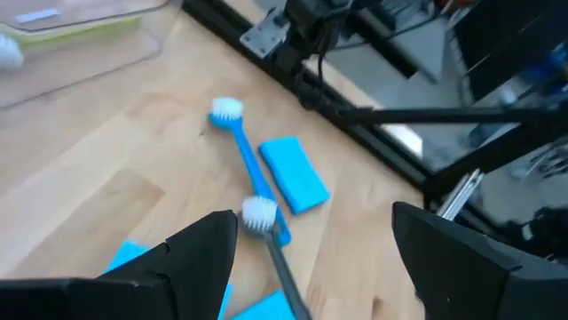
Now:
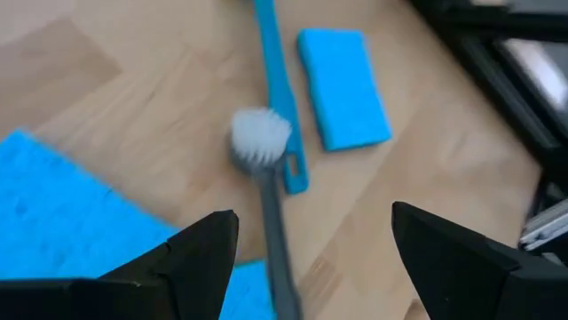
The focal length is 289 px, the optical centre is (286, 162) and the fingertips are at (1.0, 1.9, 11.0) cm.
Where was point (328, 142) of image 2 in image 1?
[295, 208]
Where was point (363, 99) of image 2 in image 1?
[307, 177]
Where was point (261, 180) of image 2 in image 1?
[267, 239]
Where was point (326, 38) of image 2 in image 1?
[276, 145]
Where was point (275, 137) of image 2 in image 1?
[269, 211]
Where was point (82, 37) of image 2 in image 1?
[137, 176]
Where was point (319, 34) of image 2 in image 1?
[272, 143]
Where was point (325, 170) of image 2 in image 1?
[296, 226]
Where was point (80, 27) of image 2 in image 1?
[134, 170]
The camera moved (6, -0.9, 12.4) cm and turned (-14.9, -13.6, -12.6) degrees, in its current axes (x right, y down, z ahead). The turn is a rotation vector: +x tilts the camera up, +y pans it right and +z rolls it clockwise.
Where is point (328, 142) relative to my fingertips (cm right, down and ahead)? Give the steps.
Same point in image 1: (295, 208)
Lens distortion: small
Corrected for the turn = (295, 208) rotated by (14.9, 13.6, 12.6) degrees = (363, 142)
Disparity in x = 363 - 328 = 35 px
Pixels from centre = 363 - 286 = 77 px
Depth = (focal length * move right - pixels from centre * move ahead) / disparity = (289 * 6 - 77 * 12.4) / 35 = (1734 - 954.8) / 35 = 779.2 / 35 = 22.3 cm
Right of the camera = (x - centre x) * depth / focal length = (328 - 286) * 22.3 / 289 = 3.2 cm
Down from the camera = (y - centre y) * depth / focal length = (142 - 162) * 22.3 / 289 = -1.5 cm
From the fingertips = (right, down, depth) - fingertips = (3.2, -1.5, 22.3) - (1.0, 1.9, 11.0) = (2.2, -3.4, 11.3) cm
Would closing now pinch that exact spot? no
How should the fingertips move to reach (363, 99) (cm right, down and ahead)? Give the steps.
Same point in image 1: (307, 177)
Lens distortion: small
Corrected for the turn = (307, 177) rotated by (14.9, 13.6, 12.6) degrees = (384, 113)
Disparity in x = 384 - 363 = 21 px
Pixels from centre = 384 - 286 = 98 px
Depth = (focal length * move right - pixels from centre * move ahead) / disparity = (289 * 6 - 98 * 12.4) / 21 = (1734 - 1215.2) / 21 = 518.8 / 21 = 24.7 cm
Right of the camera = (x - centre x) * depth / focal length = (363 - 286) * 24.7 / 289 = 6.6 cm
Down from the camera = (y - centre y) * depth / focal length = (99 - 162) * 24.7 / 289 = -5.4 cm
From the fingertips = (right, down, depth) - fingertips = (6.6, -5.4, 24.7) - (1.0, 1.9, 11.0) = (5.6, -7.3, 13.7) cm
Would closing now pinch that exact spot? no
